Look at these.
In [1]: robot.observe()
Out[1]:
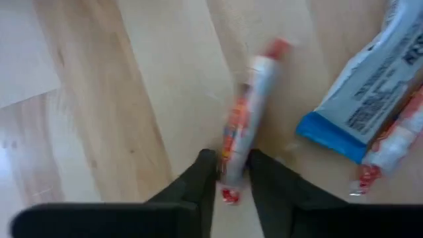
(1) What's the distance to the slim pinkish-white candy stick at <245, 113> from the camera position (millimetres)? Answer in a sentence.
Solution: I'd say 97 mm.
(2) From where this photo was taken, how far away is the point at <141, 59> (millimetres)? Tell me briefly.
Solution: Approximately 108 mm.
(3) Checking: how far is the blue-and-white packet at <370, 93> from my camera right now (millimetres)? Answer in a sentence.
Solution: The depth is 93 mm.
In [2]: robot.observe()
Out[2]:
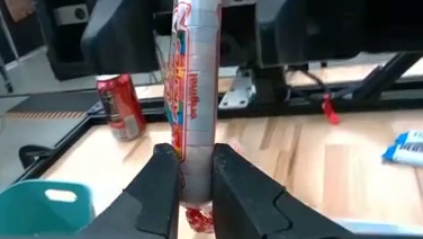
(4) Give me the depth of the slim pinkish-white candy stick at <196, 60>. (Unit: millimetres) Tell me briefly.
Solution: About 103 mm from the camera.
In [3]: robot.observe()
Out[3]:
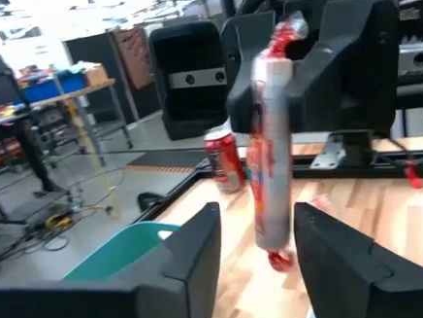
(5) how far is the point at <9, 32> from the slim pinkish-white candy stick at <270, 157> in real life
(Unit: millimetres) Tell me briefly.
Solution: Approximately 5467 mm.
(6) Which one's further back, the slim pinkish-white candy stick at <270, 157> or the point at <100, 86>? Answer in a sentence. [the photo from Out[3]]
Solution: The point at <100, 86> is the more distant one.
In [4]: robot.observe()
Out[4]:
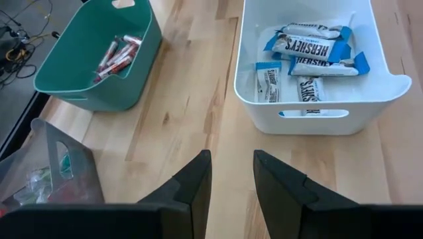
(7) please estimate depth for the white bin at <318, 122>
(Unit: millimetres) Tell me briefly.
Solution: Roughly 205 mm.
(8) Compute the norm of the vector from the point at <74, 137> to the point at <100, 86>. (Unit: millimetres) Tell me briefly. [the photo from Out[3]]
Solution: Straight line: 1573 mm.
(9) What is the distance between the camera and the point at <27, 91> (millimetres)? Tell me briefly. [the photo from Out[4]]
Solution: About 2075 mm.
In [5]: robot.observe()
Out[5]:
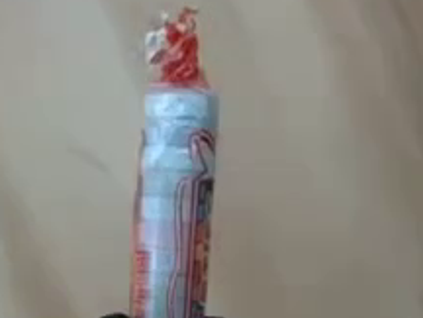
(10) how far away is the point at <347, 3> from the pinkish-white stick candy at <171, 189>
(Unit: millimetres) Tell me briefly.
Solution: approx 85 mm
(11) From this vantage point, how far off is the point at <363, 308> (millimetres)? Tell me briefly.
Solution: Roughly 149 mm from the viewpoint.
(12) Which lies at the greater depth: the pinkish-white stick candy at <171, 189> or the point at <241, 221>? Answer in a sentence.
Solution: The point at <241, 221> is further away.
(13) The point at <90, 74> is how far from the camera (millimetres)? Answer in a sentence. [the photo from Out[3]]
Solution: Its depth is about 4027 mm.
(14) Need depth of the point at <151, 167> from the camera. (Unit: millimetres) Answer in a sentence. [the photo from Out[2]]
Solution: I'd say 88 mm.
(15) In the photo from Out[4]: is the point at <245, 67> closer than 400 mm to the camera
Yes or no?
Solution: yes
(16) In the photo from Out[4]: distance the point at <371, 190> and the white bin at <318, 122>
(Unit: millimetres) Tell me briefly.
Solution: roughly 81 mm
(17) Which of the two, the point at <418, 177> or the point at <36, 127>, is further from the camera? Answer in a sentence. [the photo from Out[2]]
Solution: That would be the point at <36, 127>.
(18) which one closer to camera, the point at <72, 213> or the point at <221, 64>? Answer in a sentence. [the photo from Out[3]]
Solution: The point at <221, 64> is nearer.
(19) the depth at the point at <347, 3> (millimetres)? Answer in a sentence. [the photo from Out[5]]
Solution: The depth is 161 mm.
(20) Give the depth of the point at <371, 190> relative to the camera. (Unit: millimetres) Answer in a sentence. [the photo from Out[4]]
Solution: I'd estimate 199 mm.
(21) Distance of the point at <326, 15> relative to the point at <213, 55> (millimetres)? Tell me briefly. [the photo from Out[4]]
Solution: Close to 168 mm.
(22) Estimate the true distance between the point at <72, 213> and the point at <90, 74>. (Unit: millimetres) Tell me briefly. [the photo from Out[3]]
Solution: Just about 1828 mm.
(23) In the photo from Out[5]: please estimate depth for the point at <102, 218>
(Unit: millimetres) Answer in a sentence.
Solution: The camera is 149 mm from the point at <102, 218>.
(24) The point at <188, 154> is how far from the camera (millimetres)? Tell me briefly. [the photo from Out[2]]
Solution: Somewhere near 106 mm.
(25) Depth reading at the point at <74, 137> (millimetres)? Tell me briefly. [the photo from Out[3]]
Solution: 5212 mm.
